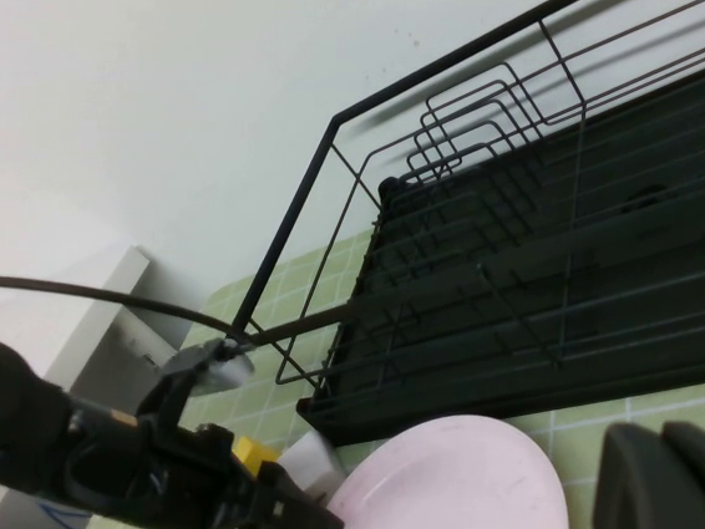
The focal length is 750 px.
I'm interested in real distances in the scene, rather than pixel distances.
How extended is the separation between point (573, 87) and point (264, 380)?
384 millimetres

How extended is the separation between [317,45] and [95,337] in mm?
467

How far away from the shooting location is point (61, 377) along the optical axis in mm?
890

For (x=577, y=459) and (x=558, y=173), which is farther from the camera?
(x=558, y=173)

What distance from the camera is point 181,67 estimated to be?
76.4 centimetres

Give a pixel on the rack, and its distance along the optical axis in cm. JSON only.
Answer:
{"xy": [556, 274], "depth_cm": 52.4}

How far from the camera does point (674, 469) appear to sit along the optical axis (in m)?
0.099

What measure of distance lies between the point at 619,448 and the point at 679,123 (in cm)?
50.4

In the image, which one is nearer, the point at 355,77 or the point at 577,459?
the point at 577,459

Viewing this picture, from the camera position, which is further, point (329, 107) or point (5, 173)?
point (5, 173)

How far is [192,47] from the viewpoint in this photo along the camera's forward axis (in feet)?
2.440

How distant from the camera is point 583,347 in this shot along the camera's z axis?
46.5cm

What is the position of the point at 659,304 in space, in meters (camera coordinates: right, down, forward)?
(0.181, 0.024, 0.447)

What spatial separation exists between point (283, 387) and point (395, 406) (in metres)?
0.170

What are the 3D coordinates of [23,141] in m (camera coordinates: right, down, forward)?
(-0.389, -0.146, 0.903)

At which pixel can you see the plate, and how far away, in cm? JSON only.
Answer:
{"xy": [456, 491], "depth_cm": 47.1}

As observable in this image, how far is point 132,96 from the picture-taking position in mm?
807

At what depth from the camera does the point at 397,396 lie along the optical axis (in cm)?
55.4

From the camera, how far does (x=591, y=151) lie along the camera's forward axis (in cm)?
59.6
